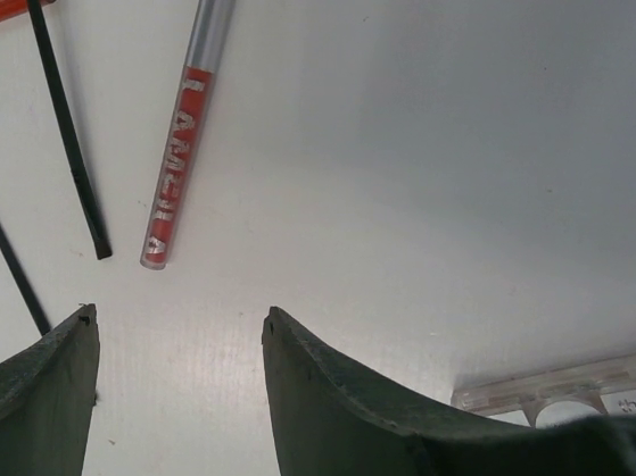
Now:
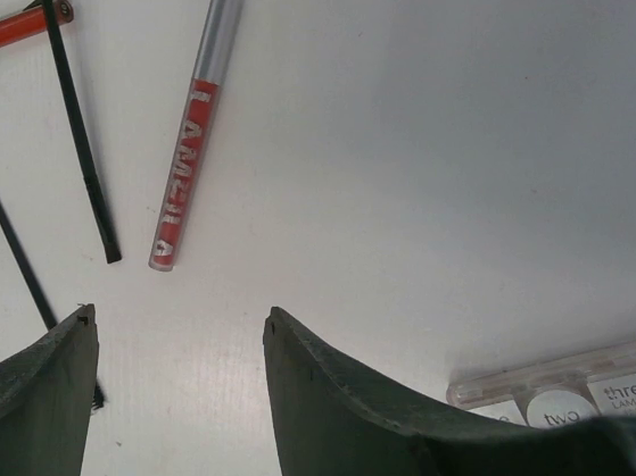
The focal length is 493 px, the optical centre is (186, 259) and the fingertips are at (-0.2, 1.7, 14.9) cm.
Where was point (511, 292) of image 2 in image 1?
[521, 298]
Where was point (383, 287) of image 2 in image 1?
[386, 290]
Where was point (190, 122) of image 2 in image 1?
[183, 113]
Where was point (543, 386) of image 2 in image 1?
[553, 397]
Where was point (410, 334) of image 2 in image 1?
[414, 338]
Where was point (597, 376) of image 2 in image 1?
[612, 388]
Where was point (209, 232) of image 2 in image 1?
[204, 228]
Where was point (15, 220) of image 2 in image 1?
[1, 213]
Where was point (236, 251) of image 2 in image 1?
[231, 249]
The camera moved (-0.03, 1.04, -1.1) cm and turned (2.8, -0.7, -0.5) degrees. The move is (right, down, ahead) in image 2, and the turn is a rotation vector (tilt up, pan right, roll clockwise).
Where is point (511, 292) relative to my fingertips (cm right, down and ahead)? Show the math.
In image 1: (521, 298)
Lens distortion: small
Without the rotation = (521, 298) rotated by (-2.8, 0.7, 0.5) degrees = (531, 326)
Parallax in y = 326 − 292 = 34 px
Pixels from centre = 326 − 259 = 67 px
Depth = (focal length × move down − pixels from centre × move ahead) ÷ parallax = (493 × 1.04 − 67 × (-1.1)) ÷ 34 = (512.72 − (-73.7)) ÷ 34 = 586.42 ÷ 34 = 17.2 cm
Right of the camera ≈ 11.5 cm
Down from the camera ≈ 1.2 cm
From the fingertips = (right, down, depth) − fingertips = (11.5, 1.2, 17.2) − (-0.2, 1.7, 14.9) = (11.7, -0.5, 2.3) cm
Is that point where the fingertips would close? no
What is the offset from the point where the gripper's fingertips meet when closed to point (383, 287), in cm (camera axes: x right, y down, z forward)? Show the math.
In image 1: (386, 290)
Lens distortion: small
Without the rotation = (386, 290) rotated by (-2.8, 0.7, 0.5) degrees = (394, 316)
Parallax in y = 316 − 287 = 29 px
Pixels from centre = 316 − 259 = 57 px
Depth = (focal length × move down − pixels from centre × move ahead) ÷ parallax = (493 × 1.04 − 57 × (-1.1)) ÷ 29 = (512.72 − (-62.7)) ÷ 29 = 575.42 ÷ 29 = 19.8 cm
Right of the camera = (x − centre x) × depth ÷ focal length = (383 − 186) × 19.8 ÷ 493 = 7.9 cm
Down from the camera = (y − centre y) × depth ÷ focal length = (287 − 259) × 19.8 ÷ 493 = 1.1 cm
From the fingertips = (right, down, depth) − fingertips = (7.9, 1.1, 19.8) − (-0.2, 1.7, 14.9) = (8.1, -0.6, 4.9) cm
Is that point where the fingertips would close? no
